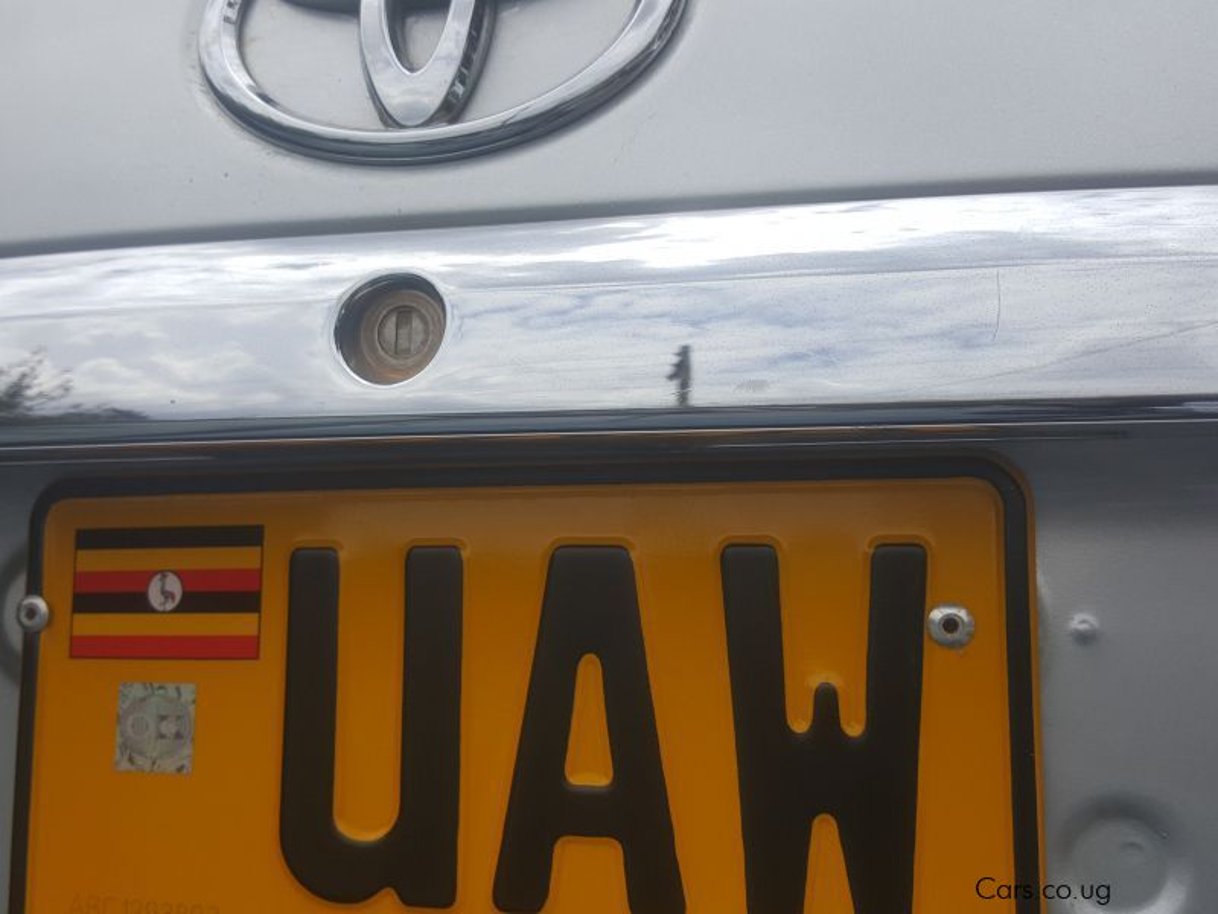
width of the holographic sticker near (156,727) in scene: 1.7 cm
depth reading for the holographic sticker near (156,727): 42.8 cm
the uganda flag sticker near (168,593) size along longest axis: 4.3 cm
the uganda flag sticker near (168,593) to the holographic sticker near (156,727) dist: 3.0 cm
